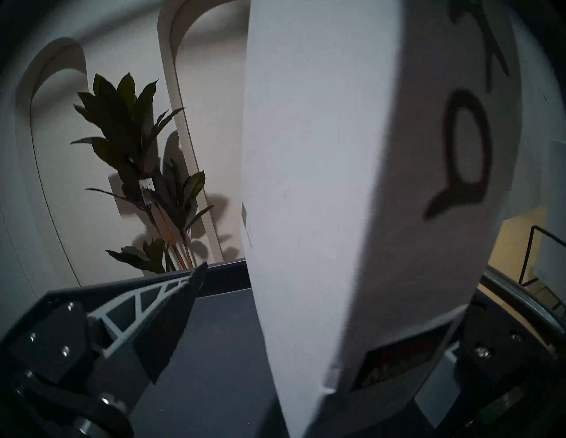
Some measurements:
### What depth would a depth sensor at the camera report for point [214, 38] (centimeters)? Tell me briefly.
Roughly 114.4 cm from the viewpoint.

### Work out how far point [69, 259] is from the camera's viewpoint. Use centimeters. Tell me briefly.
The depth is 144.9 cm.

### Of the plant seen at [129, 146] and point [215, 380], which one is farther from the camera? Tell me briefly.
The plant seen at [129, 146], by depth.

### Depth of point [227, 97] from the viewer (centimeters)? Tell me briefly.
Roughly 125.3 cm from the viewpoint.

